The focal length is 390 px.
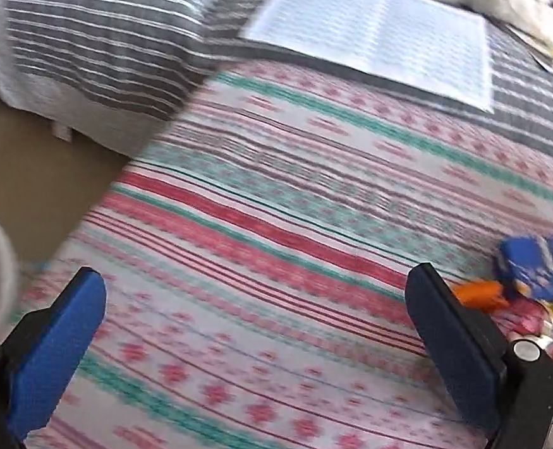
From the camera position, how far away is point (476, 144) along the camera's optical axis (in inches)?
14.66

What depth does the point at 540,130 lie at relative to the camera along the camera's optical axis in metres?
0.38

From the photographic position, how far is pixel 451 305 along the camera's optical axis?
0.09 metres

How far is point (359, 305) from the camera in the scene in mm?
263

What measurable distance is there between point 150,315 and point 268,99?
0.807ft

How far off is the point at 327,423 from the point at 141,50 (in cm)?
50.2

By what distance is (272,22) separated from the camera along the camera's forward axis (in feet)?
1.37

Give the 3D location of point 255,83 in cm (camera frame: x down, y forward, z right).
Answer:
(-14.9, 39.2, -2.2)

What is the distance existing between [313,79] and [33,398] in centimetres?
39.8

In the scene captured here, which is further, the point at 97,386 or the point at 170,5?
the point at 170,5

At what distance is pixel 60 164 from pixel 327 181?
0.61 meters

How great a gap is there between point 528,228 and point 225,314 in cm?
29.2

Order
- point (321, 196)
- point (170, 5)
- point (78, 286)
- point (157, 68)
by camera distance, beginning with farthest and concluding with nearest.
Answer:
point (157, 68) → point (170, 5) → point (321, 196) → point (78, 286)

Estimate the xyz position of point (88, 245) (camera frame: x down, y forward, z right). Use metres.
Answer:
(0.019, 0.266, -0.139)

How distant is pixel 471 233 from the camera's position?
1.027 feet

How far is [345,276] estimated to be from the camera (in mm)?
277

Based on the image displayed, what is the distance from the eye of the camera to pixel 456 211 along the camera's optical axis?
1.071 feet

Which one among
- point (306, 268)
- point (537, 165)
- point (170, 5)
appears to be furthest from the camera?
point (170, 5)

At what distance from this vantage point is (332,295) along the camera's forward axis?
0.27m

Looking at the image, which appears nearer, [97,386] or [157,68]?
[97,386]

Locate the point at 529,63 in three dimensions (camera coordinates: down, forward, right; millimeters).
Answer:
(-197, 404, 340)

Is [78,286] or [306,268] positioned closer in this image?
[78,286]

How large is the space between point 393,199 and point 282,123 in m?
0.13
